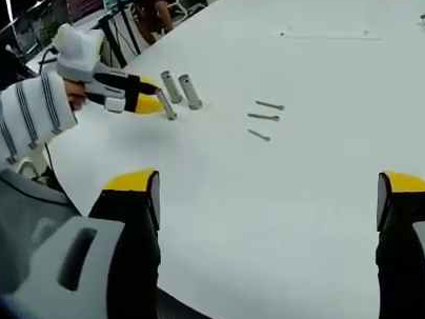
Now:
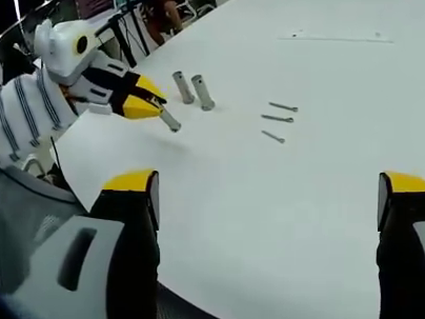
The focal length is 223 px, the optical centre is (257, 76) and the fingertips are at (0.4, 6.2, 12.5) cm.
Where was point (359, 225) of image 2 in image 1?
[351, 226]
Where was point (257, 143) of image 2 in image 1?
[246, 142]
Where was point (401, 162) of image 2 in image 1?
[393, 161]
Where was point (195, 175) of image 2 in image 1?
[184, 174]
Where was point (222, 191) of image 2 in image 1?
[211, 189]
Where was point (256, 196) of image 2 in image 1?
[244, 195]
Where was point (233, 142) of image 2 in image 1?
[220, 141]
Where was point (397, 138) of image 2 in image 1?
[387, 137]
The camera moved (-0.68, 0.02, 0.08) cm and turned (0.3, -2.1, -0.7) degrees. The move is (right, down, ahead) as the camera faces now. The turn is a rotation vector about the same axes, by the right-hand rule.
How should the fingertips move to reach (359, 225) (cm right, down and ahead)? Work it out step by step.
Same point in image 1: (351, 226)
Lens distortion: too large to triangulate
Depth by eye ≈ 17.5 cm
Right of the camera ≈ 10.5 cm
Down from the camera ≈ 15.5 cm
From the fingertips = (right, down, depth) − fingertips = (10.5, 15.5, 17.5) − (0.4, 6.2, 12.5) = (10.1, 9.3, 5.0) cm
Would the fingertips close on that exact spot? no
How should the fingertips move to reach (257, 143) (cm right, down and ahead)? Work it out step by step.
Same point in image 1: (246, 142)
Lens distortion: small
Corrected for the turn = (246, 142) rotated by (-0.3, 2.1, 0.7) degrees = (253, 143)
Disparity in x = 253 − 257 = -4 px, too small to triangulate
Depth by eye ≈ 30.7 cm
Right of the camera ≈ -0.1 cm
Down from the camera ≈ 9.6 cm
From the fingertips = (right, down, depth) − fingertips = (-0.1, 9.6, 30.7) − (0.4, 6.2, 12.5) = (-0.5, 3.4, 18.2) cm
Would the fingertips close on that exact spot? no
